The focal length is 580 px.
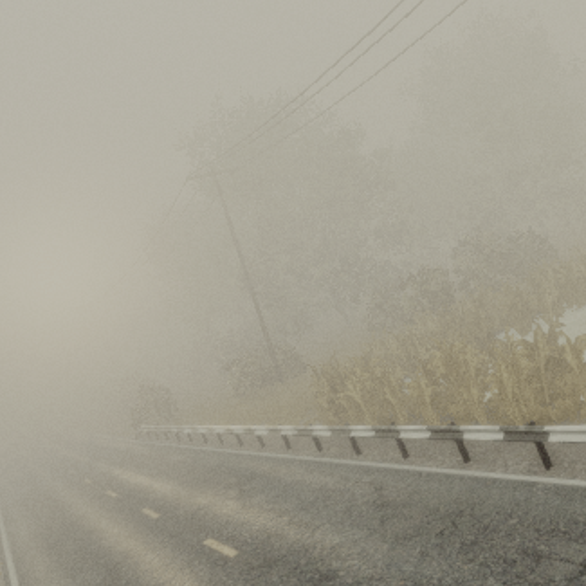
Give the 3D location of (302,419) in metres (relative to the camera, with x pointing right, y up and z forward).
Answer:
(0.44, -4.74, 21.59)

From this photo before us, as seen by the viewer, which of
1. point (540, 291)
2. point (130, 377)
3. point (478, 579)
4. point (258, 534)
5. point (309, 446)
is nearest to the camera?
point (478, 579)

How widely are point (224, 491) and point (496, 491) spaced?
894 cm

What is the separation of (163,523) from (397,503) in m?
7.83

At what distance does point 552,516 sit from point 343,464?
6.89m

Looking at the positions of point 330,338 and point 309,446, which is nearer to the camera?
point 309,446

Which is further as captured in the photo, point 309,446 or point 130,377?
point 130,377

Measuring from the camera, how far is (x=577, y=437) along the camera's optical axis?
27.7ft

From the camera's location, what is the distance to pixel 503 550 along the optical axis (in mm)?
7441

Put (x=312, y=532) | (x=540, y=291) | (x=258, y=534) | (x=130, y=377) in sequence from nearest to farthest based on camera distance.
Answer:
(x=312, y=532) < (x=258, y=534) < (x=540, y=291) < (x=130, y=377)

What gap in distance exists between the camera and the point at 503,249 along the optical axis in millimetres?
28488

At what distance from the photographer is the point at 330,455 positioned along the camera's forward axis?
15.7 meters

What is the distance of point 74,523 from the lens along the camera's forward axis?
20.5m

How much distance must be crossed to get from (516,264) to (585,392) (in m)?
19.3

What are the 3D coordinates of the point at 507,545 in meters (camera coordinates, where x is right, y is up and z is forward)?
(2.94, -3.45, 7.53)

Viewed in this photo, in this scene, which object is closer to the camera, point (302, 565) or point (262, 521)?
point (302, 565)

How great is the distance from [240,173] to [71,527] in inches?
878
